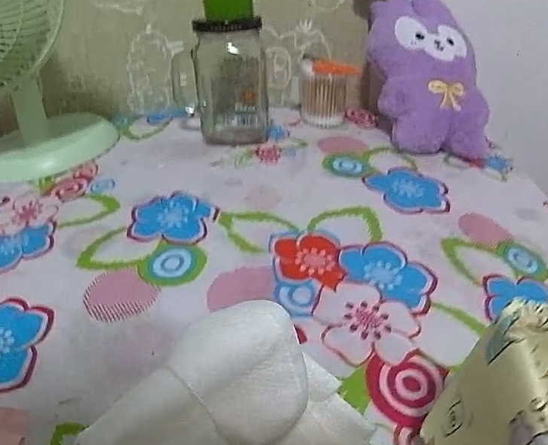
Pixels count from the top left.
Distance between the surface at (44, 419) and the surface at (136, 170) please 0.294 m
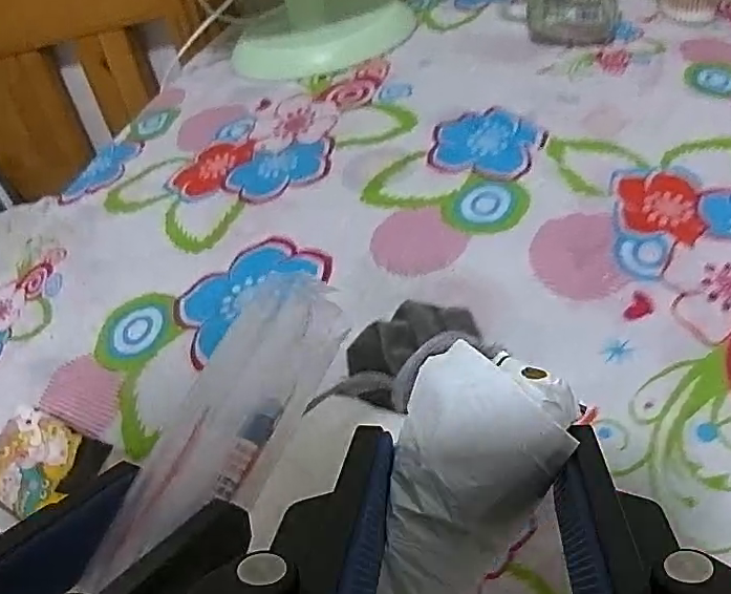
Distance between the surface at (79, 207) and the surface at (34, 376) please 0.162 m
